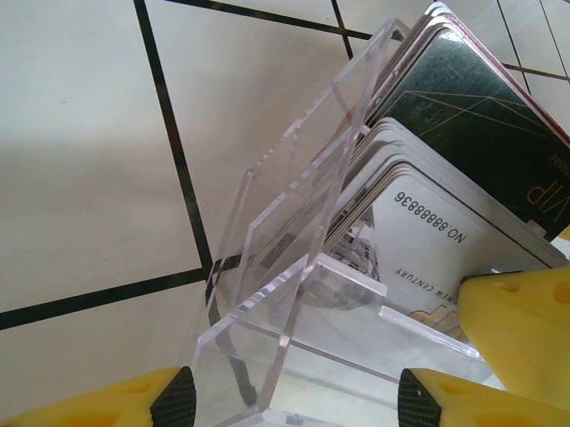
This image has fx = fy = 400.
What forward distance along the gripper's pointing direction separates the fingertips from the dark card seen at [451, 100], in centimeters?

4.1cm.

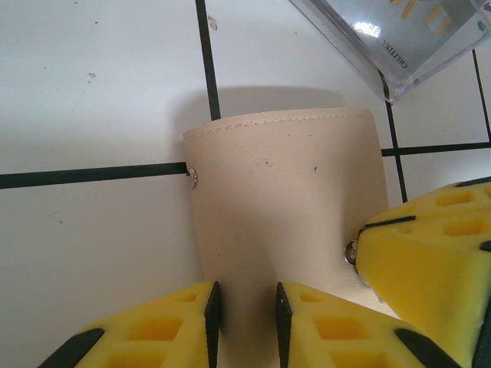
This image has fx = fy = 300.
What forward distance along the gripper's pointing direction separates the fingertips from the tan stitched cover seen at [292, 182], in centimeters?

1.9cm.

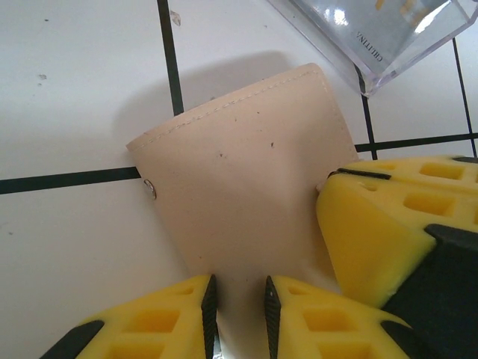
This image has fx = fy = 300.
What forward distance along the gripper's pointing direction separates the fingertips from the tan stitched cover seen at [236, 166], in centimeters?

1.6cm.

